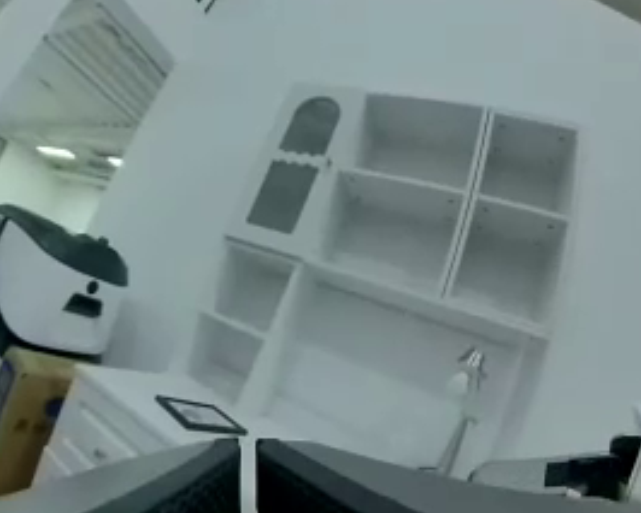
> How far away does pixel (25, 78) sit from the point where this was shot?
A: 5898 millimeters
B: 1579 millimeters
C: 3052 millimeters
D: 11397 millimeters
C
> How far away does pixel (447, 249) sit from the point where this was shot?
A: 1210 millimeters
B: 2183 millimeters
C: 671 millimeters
A
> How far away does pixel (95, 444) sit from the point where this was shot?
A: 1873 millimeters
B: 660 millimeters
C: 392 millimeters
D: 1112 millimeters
B
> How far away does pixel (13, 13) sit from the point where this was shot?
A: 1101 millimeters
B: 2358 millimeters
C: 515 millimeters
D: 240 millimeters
A
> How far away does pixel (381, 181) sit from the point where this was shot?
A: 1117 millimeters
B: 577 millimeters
A
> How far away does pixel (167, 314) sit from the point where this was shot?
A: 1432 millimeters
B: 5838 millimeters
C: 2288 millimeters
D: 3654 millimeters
A
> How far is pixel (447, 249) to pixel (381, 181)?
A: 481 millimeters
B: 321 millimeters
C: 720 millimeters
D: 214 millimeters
B
